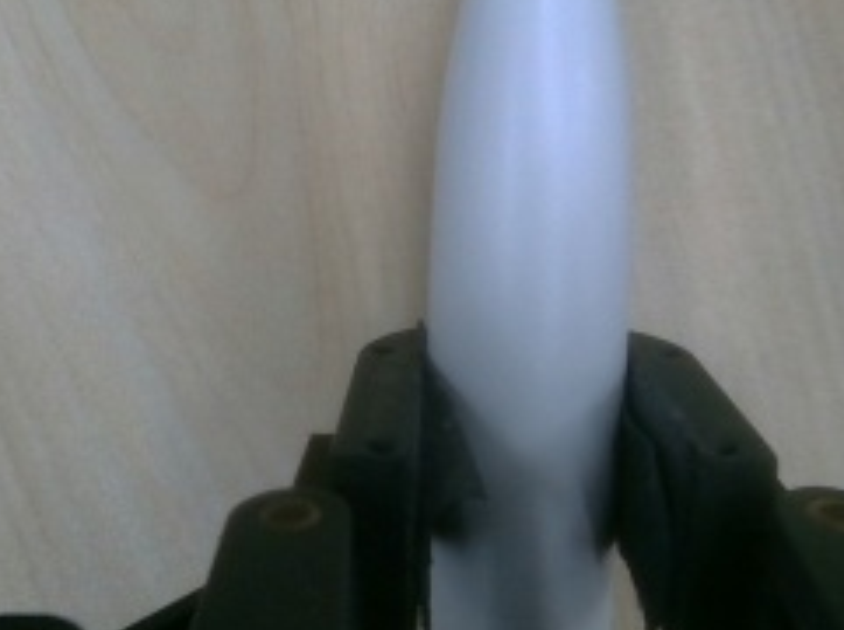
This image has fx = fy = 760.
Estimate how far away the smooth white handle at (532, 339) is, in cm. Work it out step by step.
Physical size ~ 2.3 cm
Opposite edges: (428, 338), (624, 340)
Size in the image = sqrt((624 - 428)**2 + (340 - 338)**2) = 196 px
Distance = focal length * physical size / size in the image = 760 * 2.3 / 196 = 8.9 cm
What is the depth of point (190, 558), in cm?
12.3
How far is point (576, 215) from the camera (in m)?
0.082
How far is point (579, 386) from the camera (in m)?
0.085
